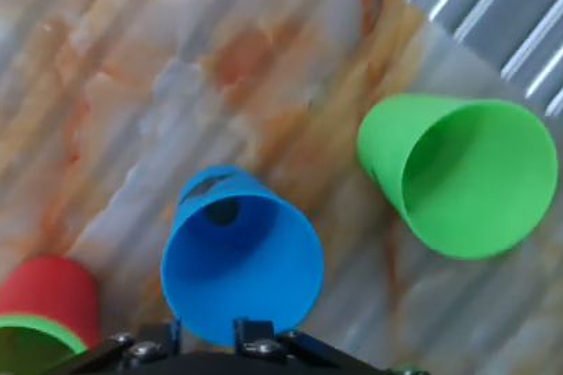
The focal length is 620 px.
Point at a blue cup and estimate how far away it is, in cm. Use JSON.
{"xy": [242, 263], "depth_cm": 36.1}
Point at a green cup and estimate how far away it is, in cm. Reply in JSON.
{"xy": [457, 157], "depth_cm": 36.0}
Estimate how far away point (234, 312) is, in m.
0.32
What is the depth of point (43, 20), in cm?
33.9
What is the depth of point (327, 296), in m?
0.39
